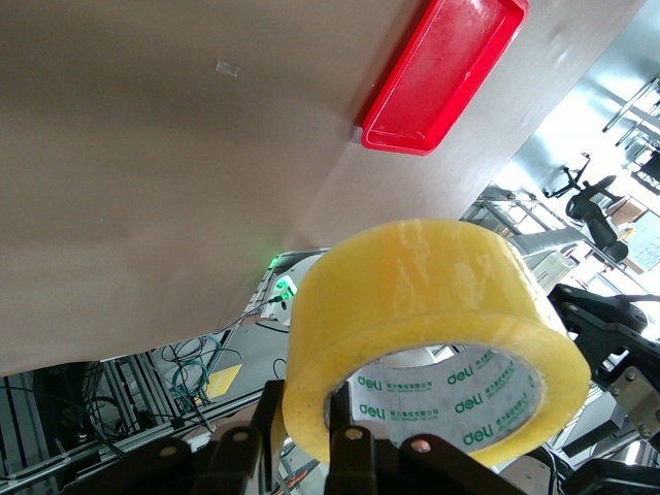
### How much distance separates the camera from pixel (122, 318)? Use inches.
About 29.4 in

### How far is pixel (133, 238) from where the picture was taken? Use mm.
About 622 mm

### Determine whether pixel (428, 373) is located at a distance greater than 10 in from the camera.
No

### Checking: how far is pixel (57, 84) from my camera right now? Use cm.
About 41.1 cm

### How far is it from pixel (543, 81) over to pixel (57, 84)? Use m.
About 1.103 m

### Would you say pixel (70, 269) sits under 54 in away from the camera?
Yes

